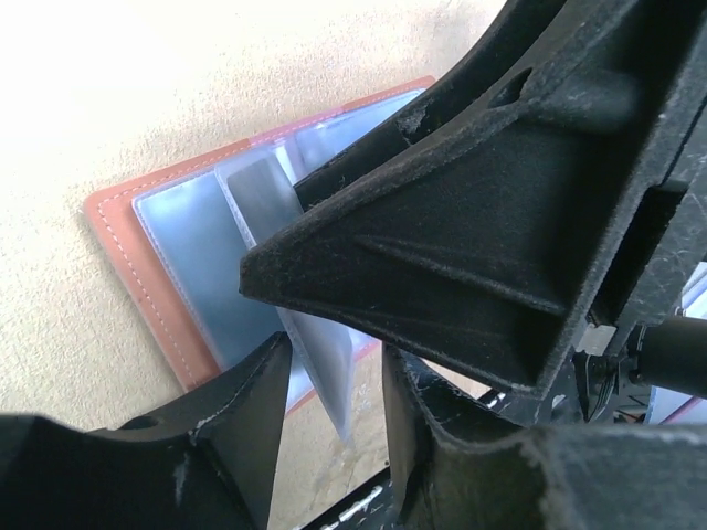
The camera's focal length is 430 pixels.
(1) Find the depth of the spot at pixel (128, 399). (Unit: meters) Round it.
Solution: 0.14 meters
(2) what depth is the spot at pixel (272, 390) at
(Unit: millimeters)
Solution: 109 millimeters
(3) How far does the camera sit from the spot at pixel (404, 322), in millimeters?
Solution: 105 millimeters
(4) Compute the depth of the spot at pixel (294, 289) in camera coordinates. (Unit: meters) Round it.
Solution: 0.11 meters
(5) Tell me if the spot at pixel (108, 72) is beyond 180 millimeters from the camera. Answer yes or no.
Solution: No
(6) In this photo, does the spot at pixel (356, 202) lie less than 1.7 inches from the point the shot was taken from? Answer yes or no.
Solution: No
